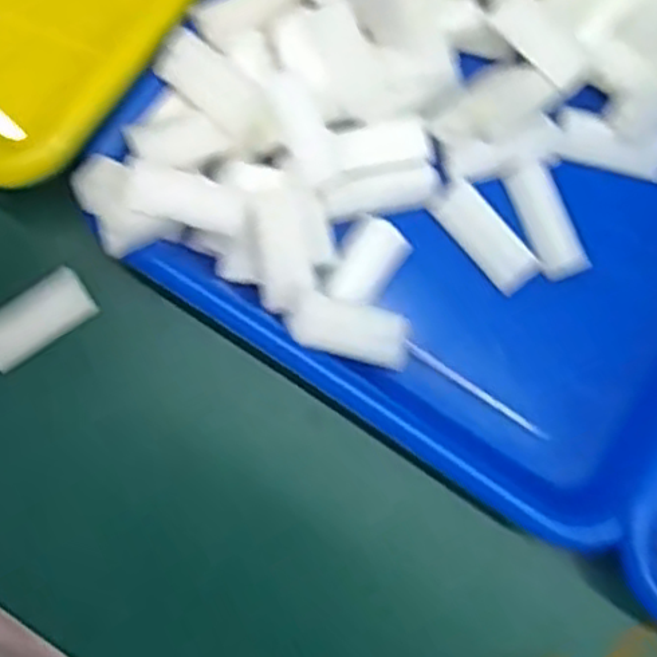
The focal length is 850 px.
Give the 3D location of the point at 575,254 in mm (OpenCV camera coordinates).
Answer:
(99, -31, 346)

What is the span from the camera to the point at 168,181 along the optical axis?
0.996 feet

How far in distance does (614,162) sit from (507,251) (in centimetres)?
6.1

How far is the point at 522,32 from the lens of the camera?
1.118 ft

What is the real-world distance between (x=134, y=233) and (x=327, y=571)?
0.169 m

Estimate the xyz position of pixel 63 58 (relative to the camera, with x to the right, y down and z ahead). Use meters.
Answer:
(-0.107, -0.109, 0.331)

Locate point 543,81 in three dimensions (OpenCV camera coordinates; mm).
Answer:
(86, -101, 342)

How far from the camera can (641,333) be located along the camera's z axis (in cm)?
34.4

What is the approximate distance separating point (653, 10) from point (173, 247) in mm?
215

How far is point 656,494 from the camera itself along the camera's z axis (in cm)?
31.9

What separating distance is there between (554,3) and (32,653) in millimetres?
327

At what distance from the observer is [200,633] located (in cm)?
36.3

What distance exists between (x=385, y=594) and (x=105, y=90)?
0.237m

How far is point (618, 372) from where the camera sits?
34.2 centimetres

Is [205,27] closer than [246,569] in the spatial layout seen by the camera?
Yes

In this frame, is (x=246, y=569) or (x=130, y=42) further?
(x=246, y=569)

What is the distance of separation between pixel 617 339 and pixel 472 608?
12.4 cm

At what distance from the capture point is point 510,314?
354mm

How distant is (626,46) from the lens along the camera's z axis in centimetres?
34.4

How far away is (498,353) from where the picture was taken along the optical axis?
350 mm
